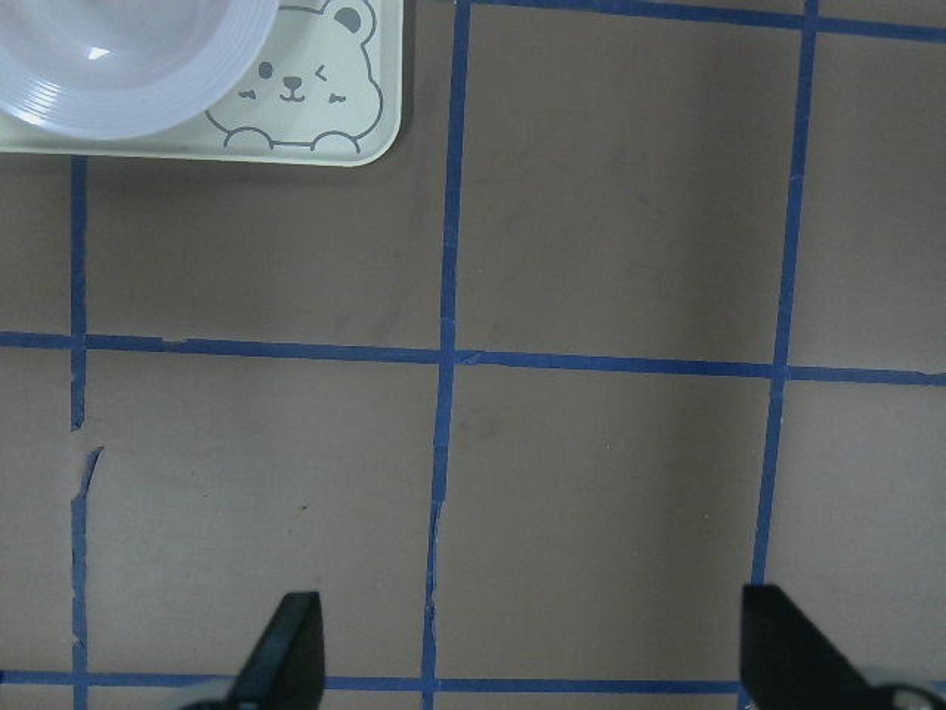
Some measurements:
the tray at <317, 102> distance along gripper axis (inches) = 12
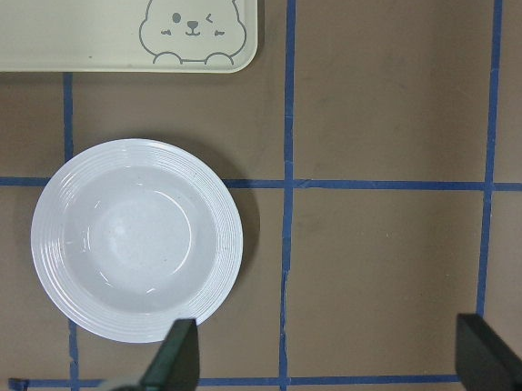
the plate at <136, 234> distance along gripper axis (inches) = 12
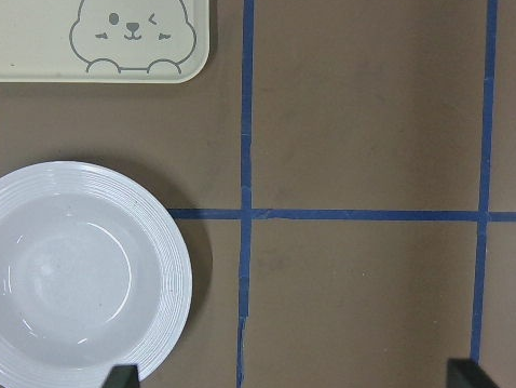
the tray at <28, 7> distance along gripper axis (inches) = 13
